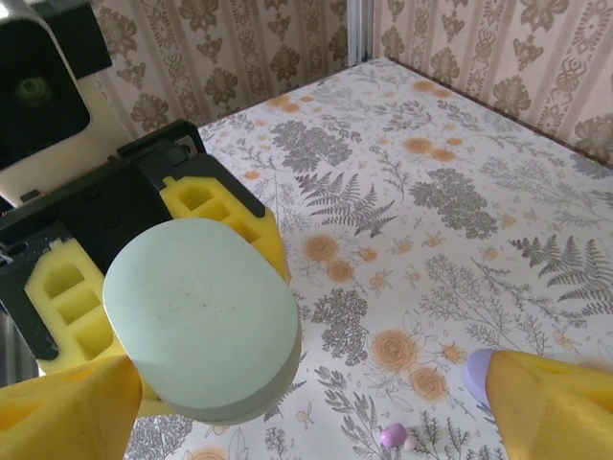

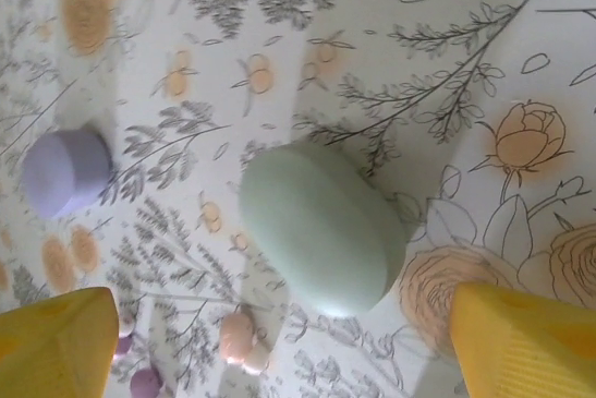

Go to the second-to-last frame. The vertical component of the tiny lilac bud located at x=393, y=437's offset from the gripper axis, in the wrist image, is 20 cm down.
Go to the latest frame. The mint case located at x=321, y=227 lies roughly 4 cm from the fingertips.
